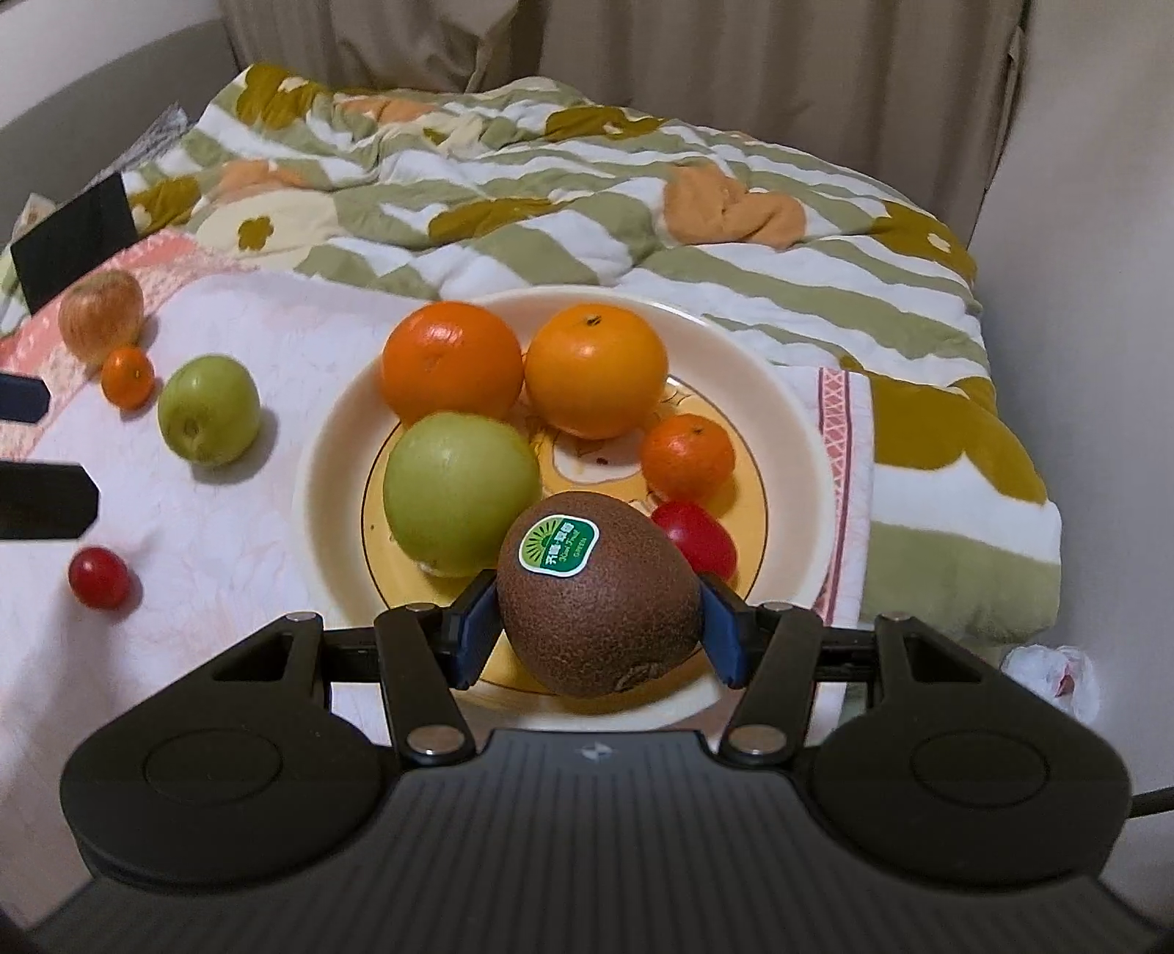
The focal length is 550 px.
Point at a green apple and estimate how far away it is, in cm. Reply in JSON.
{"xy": [461, 503], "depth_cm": 16.6}
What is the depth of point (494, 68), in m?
1.085
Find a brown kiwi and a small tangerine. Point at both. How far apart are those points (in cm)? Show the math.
Brown kiwi: pixel (599, 599), depth ≈ 11.4 cm
Small tangerine: pixel (688, 456), depth ≈ 19.9 cm
Difference in the image plane ≈ 4.5 cm
Depth difference = 19.9 − 11.4 = 8.5 cm
Total distance = √(difference in the image plane² + depth difference²) = √(4.5² + 8.5²) = 9.6 cm
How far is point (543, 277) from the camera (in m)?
0.583
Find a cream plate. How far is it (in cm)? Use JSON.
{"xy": [330, 470], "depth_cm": 19.6}
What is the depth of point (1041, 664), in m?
0.412
